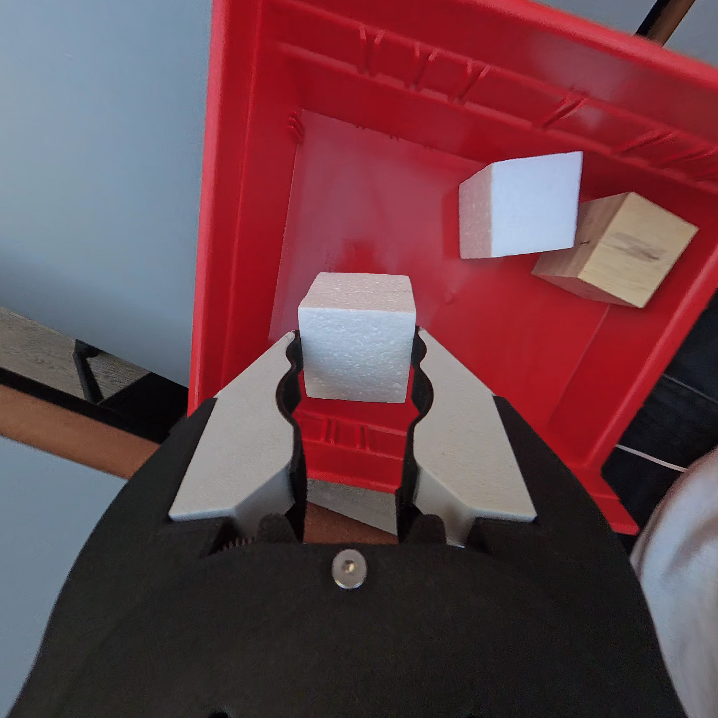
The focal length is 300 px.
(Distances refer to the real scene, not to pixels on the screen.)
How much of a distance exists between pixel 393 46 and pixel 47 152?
22.9 centimetres

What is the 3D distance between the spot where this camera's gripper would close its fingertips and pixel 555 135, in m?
0.146

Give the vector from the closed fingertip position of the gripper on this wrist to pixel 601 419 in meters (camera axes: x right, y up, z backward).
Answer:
(0.186, -0.060, -0.078)

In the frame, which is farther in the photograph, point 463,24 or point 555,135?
point 555,135

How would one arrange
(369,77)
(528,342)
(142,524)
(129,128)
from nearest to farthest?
(142,524) < (369,77) < (129,128) < (528,342)

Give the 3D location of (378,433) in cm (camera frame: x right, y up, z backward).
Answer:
(1.4, -5.3, -21.3)

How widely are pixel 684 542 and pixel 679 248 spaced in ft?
0.599

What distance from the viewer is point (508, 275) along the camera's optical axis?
0.757 ft

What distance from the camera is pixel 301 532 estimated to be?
0.185 meters

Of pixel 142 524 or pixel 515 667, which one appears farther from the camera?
pixel 142 524

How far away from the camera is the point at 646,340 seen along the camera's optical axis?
21.1cm

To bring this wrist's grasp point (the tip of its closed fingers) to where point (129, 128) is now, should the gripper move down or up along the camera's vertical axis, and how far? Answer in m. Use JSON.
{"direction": "up", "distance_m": 0.134}

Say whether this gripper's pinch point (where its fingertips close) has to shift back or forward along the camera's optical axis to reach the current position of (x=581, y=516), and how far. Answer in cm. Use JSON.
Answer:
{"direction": "back", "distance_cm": 9.2}

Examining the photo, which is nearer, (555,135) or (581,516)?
(581,516)

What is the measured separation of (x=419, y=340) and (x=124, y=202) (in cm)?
22.9

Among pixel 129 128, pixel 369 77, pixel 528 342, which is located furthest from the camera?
pixel 528 342

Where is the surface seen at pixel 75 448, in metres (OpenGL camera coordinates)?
(-0.155, -0.049, -0.164)

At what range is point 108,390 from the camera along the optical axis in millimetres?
1060

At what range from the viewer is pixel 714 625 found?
0.582ft

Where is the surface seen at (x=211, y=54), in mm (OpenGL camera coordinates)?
(-51, 105, -104)

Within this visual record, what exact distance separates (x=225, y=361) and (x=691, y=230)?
28.1 cm

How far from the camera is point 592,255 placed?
7.04 inches

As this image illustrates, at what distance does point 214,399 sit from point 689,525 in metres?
0.285

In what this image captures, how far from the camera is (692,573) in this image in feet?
0.616

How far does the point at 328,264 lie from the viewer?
22.4cm

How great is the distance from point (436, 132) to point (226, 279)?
15.2 cm

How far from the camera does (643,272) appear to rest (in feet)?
0.600
